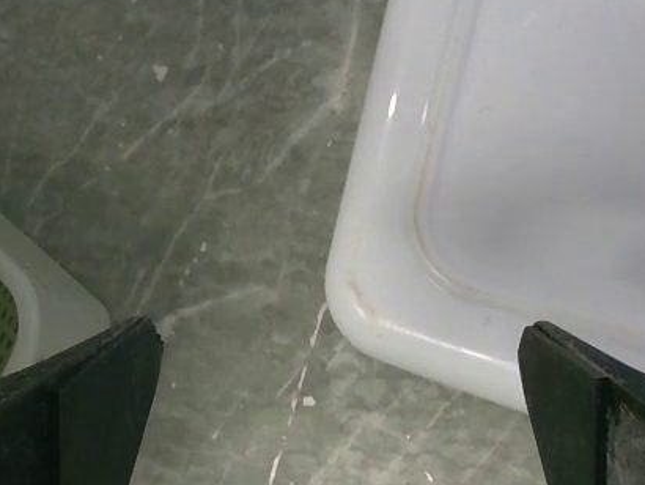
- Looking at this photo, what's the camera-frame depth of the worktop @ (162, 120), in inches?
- Its depth is about 18.0in.
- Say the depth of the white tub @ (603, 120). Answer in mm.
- That's 190mm.
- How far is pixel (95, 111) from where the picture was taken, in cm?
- 48.8cm from the camera.
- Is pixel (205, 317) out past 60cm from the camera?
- No
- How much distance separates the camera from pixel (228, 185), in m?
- Looks like 0.427m.
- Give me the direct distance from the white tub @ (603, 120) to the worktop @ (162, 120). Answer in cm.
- ~34.0cm
